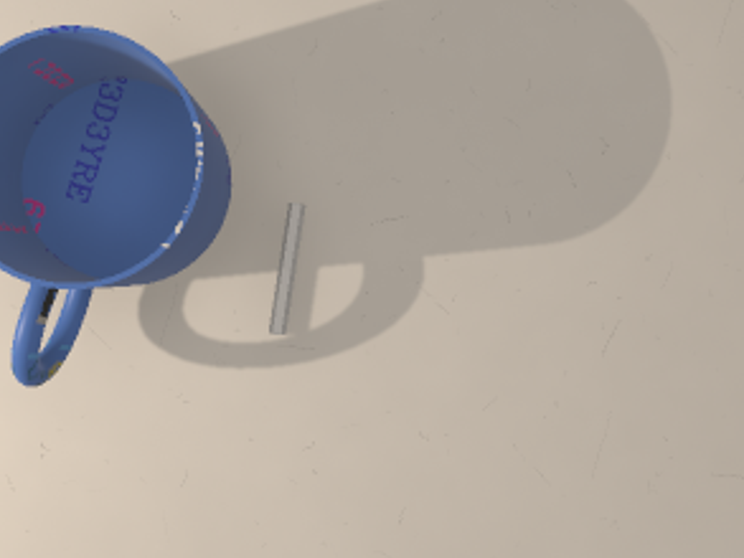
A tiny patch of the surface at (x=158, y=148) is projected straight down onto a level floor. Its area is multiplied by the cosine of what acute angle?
0 degrees.
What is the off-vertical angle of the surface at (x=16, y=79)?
0 degrees.
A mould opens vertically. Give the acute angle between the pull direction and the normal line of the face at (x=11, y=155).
89 degrees.
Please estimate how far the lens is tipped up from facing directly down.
2 degrees.
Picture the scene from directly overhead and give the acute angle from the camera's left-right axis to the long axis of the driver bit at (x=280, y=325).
81 degrees.
